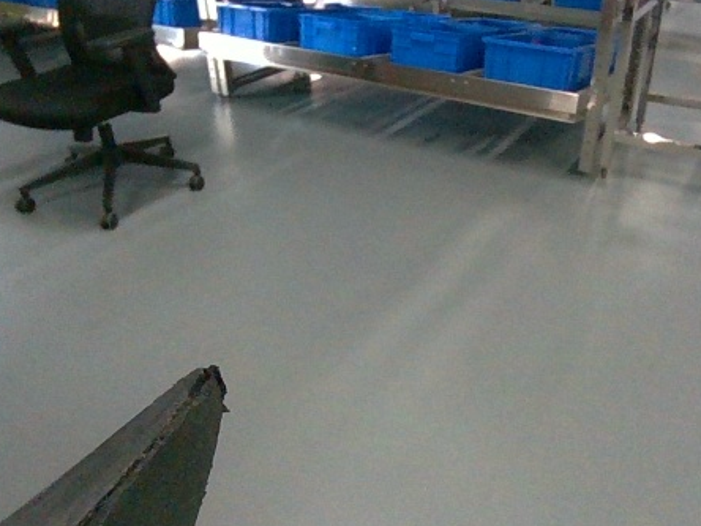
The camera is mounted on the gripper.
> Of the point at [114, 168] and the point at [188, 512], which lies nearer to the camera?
The point at [188, 512].
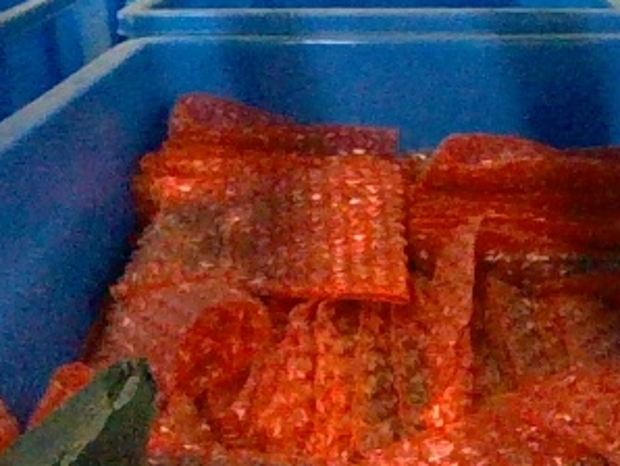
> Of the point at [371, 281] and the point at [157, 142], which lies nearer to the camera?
The point at [371, 281].
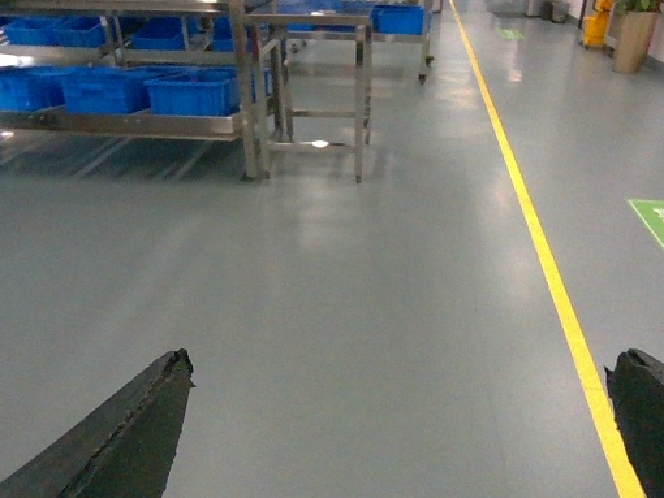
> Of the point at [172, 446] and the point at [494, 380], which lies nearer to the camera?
The point at [172, 446].
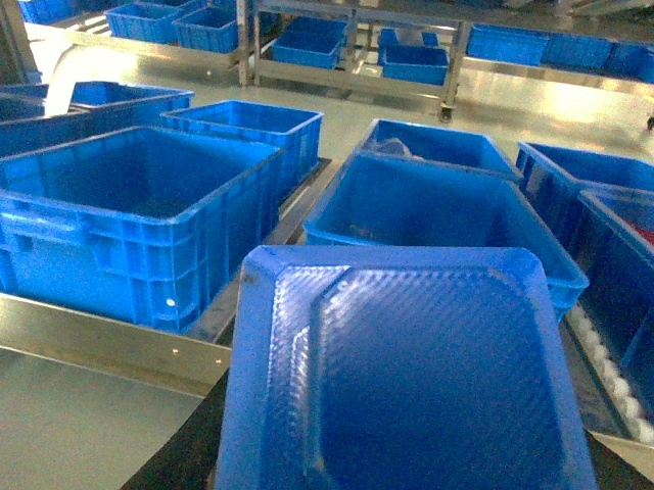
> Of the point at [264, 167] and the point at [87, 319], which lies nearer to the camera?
The point at [87, 319].
